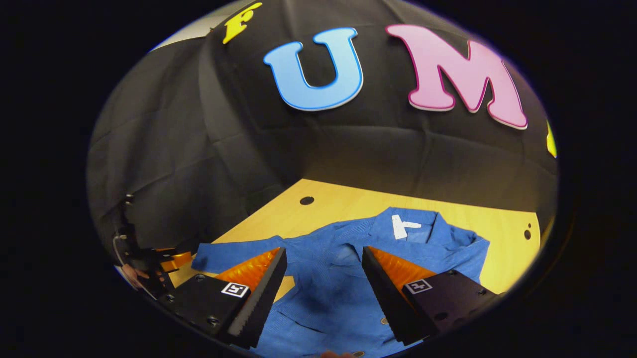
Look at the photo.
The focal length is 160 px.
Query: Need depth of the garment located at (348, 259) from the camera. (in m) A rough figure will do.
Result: About 0.31 metres from the camera.
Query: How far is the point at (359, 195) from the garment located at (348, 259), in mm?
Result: About 277 millimetres.
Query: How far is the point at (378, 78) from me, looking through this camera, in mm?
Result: 297 millimetres or so.
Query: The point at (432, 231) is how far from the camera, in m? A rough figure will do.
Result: Maybe 0.31 metres.
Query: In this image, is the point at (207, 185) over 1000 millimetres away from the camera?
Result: No.
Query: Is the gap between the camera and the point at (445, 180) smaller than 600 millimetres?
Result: Yes.
